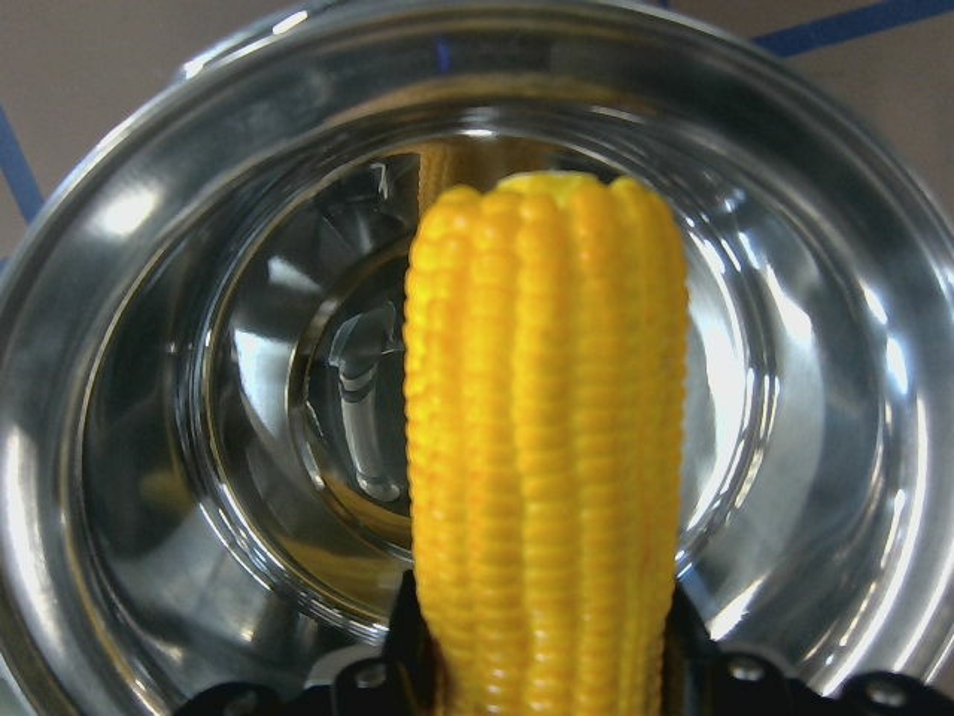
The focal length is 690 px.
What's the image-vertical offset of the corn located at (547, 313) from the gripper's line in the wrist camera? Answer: Up 2.8 inches.
